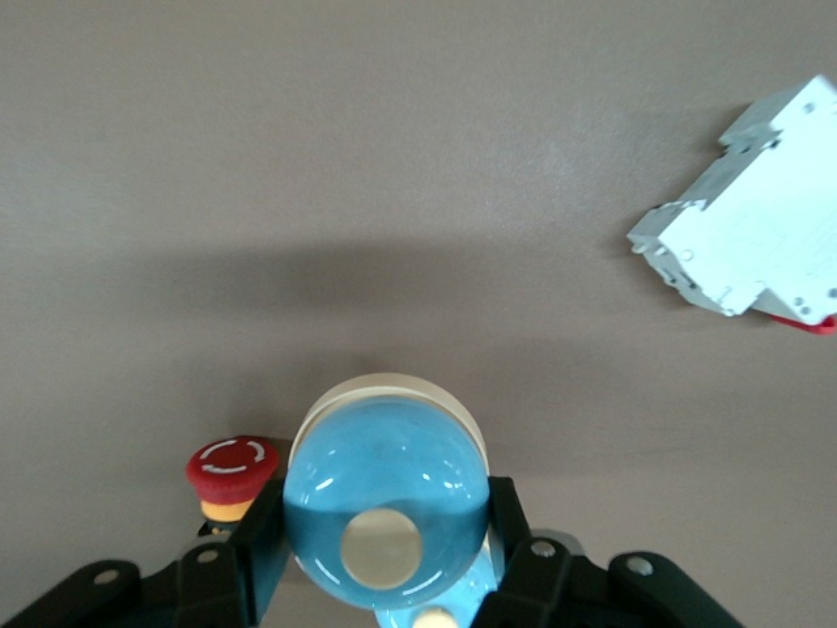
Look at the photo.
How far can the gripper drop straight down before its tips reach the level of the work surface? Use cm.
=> 7.2
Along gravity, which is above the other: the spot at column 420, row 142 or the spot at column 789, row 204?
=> spot at column 789, row 204
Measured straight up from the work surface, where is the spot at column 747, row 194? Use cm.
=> 3.5
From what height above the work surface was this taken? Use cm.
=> 22.1
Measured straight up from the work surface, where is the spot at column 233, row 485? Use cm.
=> 3.2
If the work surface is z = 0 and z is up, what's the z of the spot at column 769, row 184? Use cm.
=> 3.5
